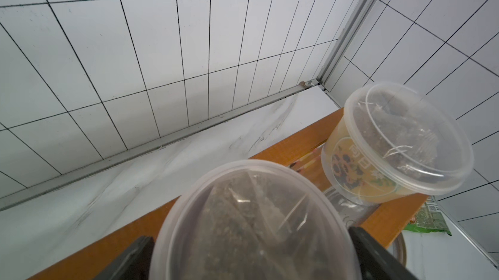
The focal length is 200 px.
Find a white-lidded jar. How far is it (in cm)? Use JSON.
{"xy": [396, 151], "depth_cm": 11.4}
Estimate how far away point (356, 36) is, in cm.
59.4
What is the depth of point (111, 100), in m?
0.356
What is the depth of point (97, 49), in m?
0.286
